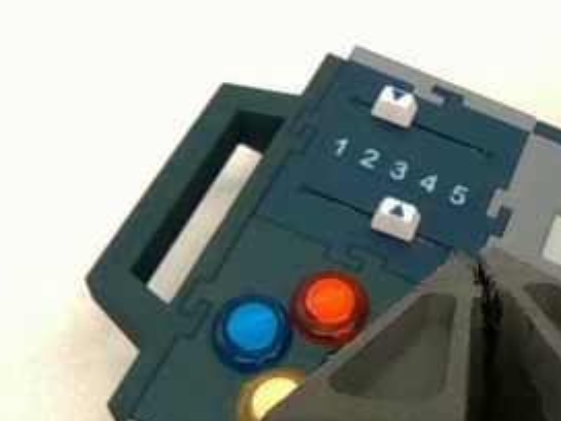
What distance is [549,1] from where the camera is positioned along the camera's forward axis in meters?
0.582

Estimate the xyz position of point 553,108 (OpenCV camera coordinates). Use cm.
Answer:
(17.0, -6.3, 53.7)

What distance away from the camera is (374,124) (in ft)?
1.391

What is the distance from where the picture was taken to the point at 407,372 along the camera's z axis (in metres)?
0.095

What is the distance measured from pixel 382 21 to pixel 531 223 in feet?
0.728

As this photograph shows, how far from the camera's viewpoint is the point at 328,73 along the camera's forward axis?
0.439 metres

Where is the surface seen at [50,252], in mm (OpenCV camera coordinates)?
(-116, 21, 490)

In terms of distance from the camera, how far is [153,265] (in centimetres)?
40.3

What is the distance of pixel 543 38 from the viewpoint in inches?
22.32

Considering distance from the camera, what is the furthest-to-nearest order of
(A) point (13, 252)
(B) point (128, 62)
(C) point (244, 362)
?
(B) point (128, 62) > (A) point (13, 252) > (C) point (244, 362)

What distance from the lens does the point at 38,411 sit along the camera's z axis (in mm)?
449

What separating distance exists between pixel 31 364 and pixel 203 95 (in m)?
0.178

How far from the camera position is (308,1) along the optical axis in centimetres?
58.0

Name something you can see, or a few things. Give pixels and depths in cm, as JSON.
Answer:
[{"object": "orange button", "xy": [326, 306], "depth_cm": 37.1}, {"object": "teal handle", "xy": [168, 225], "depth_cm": 40.3}]

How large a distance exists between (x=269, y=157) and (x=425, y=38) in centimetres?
19.9

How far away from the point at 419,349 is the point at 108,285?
0.979 feet

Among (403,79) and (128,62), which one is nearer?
(403,79)

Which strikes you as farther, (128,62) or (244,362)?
(128,62)
